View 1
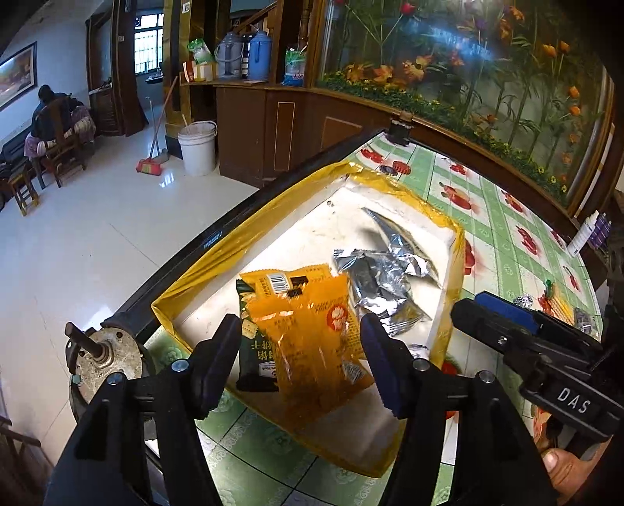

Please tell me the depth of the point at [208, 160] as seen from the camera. around 167.6 cm
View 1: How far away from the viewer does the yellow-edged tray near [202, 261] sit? around 17.0 cm
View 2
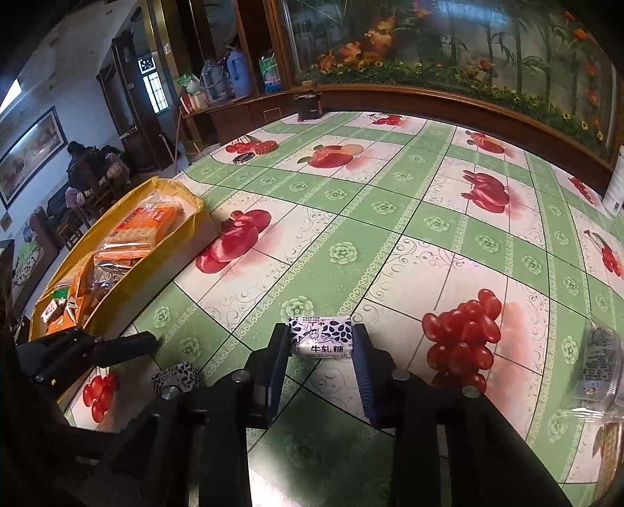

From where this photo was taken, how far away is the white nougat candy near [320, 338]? around 11.9 cm
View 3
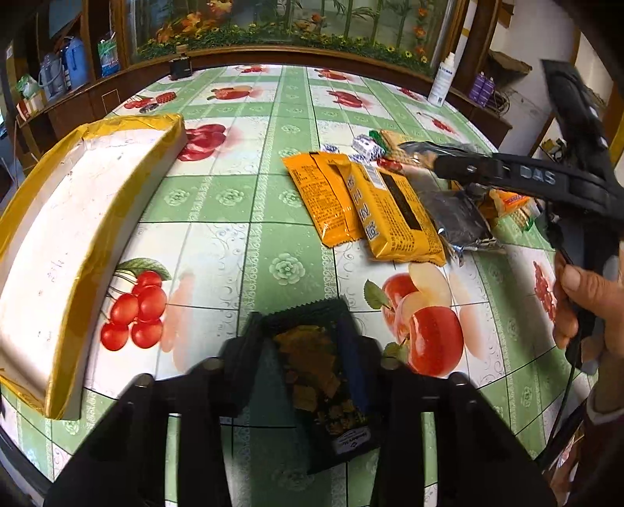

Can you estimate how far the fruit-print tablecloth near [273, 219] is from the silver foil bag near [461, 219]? around 15.9 cm
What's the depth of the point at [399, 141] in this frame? around 24.5 cm
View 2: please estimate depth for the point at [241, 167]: around 32.7 cm
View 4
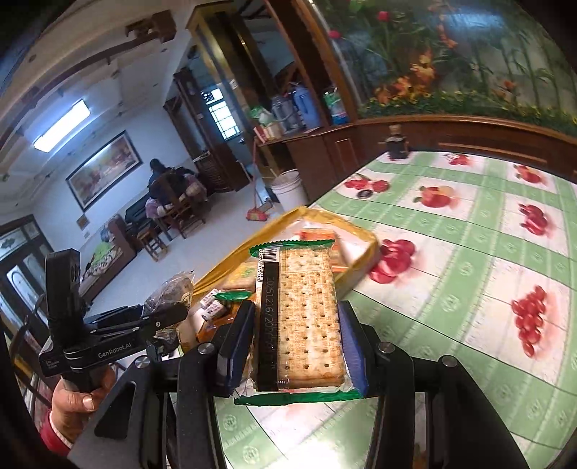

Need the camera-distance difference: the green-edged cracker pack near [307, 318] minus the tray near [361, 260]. around -15.4 cm
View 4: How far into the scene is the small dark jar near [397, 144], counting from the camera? around 50.7 cm
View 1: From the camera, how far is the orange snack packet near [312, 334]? around 15.2 cm
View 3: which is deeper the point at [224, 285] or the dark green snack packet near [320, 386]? the point at [224, 285]
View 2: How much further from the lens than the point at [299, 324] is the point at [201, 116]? around 140.9 cm
